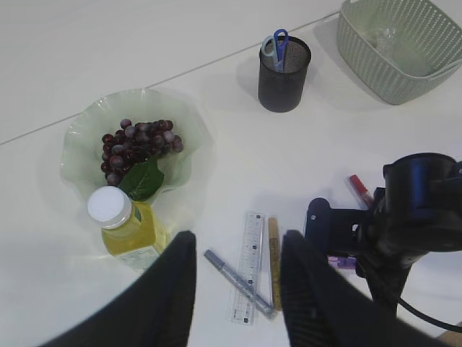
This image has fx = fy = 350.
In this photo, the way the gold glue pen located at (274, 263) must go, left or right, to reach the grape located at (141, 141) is left.
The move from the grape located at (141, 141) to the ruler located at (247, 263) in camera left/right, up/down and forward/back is 0.16 metres to the right, 0.18 metres down and 0.02 metres back.
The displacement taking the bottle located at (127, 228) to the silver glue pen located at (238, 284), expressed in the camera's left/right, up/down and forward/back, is 0.12 metres to the right, 0.10 metres down and 0.12 metres forward.
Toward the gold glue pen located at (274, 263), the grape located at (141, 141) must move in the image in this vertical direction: down.
